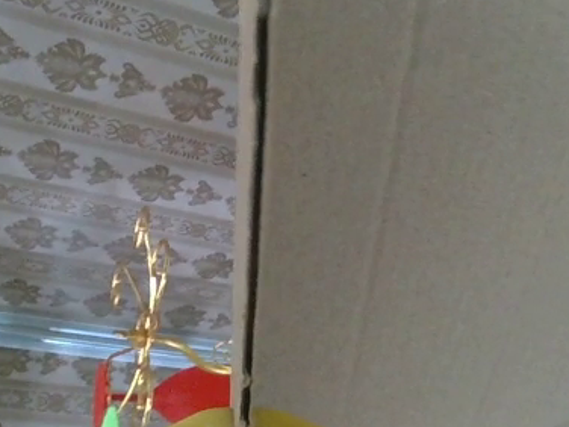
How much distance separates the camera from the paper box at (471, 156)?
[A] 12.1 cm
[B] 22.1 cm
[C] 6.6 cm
[A]
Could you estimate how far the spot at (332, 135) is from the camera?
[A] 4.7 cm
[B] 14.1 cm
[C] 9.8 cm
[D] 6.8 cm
[C]
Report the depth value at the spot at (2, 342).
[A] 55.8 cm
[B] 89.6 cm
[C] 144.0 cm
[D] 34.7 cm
[B]
